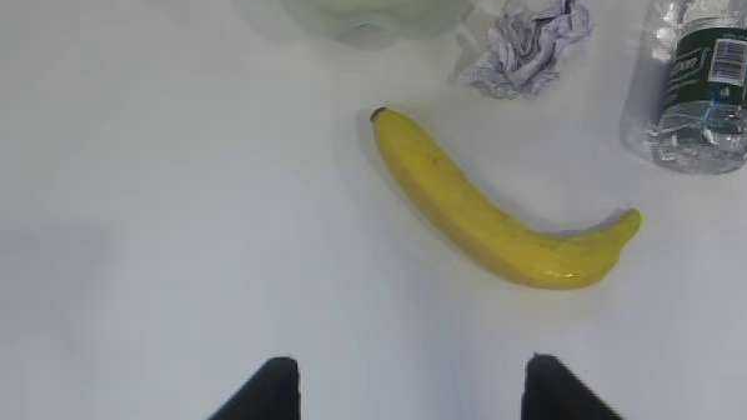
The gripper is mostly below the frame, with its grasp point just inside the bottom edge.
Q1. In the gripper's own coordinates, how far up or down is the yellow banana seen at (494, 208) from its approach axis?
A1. Go 5.0 cm down.

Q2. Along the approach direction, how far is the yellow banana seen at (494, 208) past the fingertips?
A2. 27.4 cm or so.

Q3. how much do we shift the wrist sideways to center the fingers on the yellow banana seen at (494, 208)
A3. 5.6 cm right or so.

